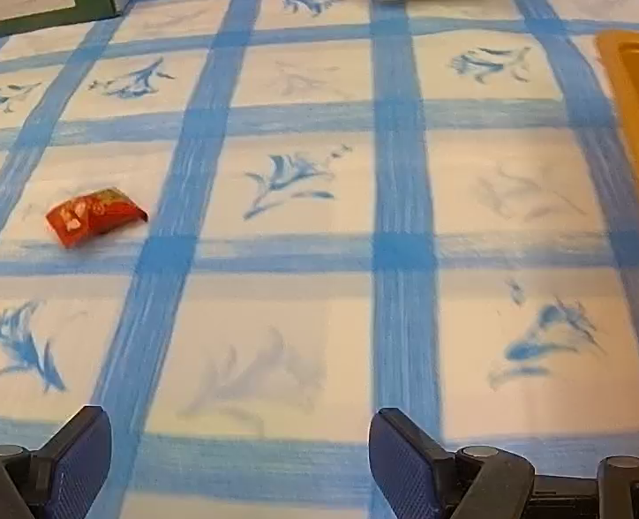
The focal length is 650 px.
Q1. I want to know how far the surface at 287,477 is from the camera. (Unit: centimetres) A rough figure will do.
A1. It's roughly 24 centimetres from the lens.

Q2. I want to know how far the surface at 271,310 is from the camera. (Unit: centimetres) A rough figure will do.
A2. It's roughly 29 centimetres from the lens.

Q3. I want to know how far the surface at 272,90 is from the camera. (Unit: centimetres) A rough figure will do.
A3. It's roughly 41 centimetres from the lens.

